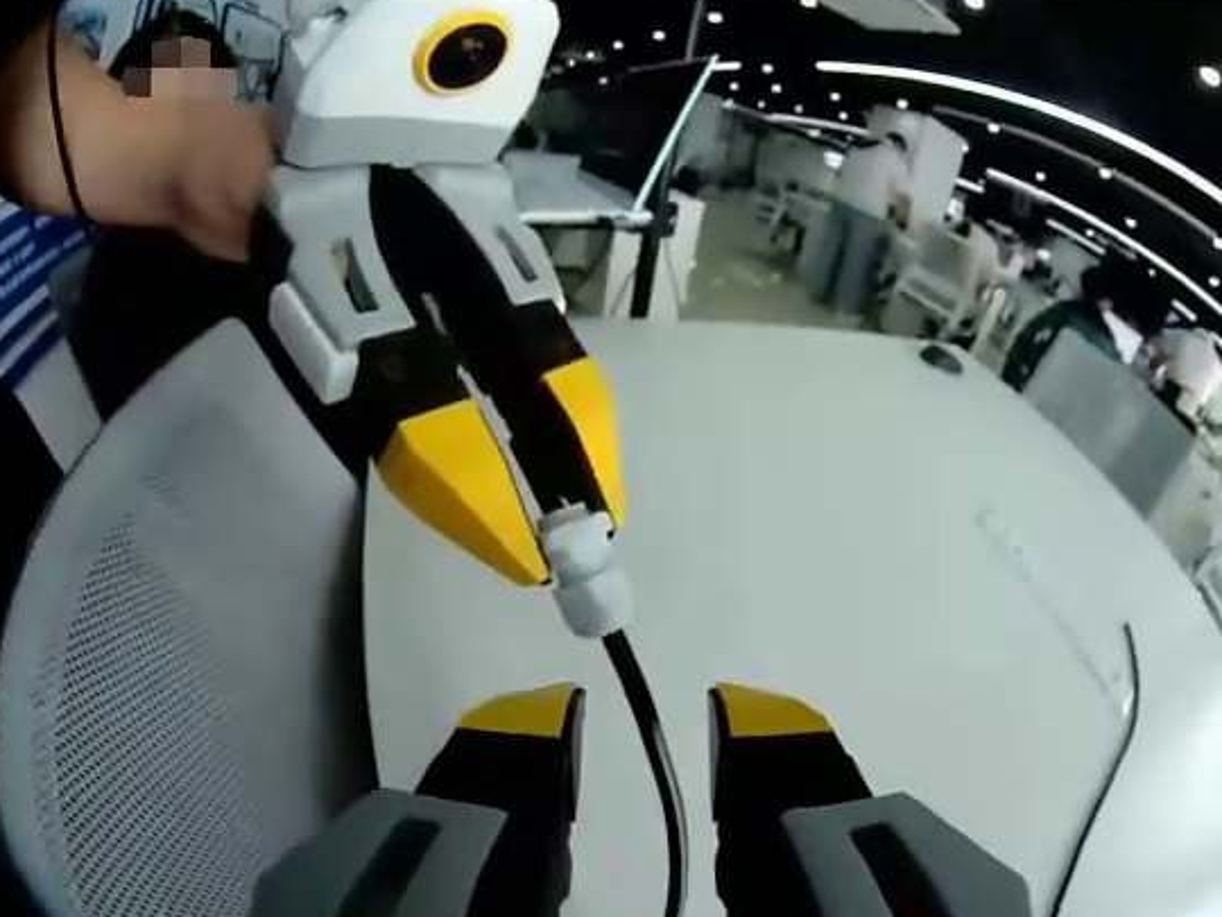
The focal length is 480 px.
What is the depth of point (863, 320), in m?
3.26
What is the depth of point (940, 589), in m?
0.34
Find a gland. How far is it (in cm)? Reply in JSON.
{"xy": [589, 585], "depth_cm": 11.4}
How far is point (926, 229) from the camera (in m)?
2.36
